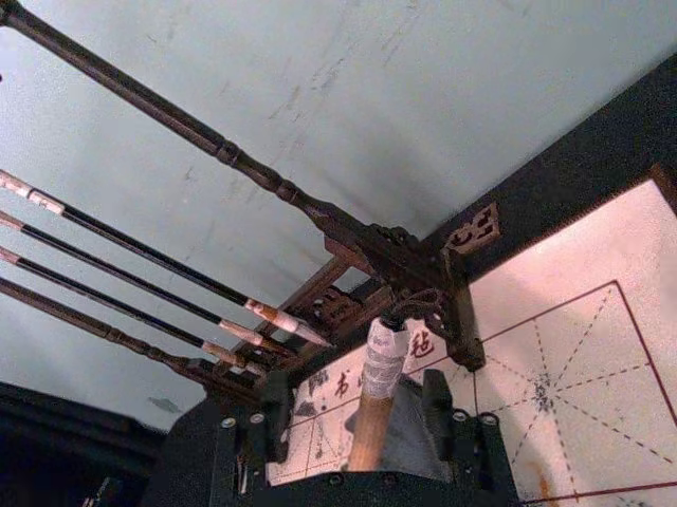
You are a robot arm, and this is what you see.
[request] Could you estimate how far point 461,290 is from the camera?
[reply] roughly 304 mm
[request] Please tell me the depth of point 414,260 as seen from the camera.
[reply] roughly 290 mm
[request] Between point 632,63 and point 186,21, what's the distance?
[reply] roughly 306 mm
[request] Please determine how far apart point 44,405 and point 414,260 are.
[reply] roughly 900 mm
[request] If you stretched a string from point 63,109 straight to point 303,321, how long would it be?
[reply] roughly 274 mm
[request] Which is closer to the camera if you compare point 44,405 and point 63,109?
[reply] point 63,109
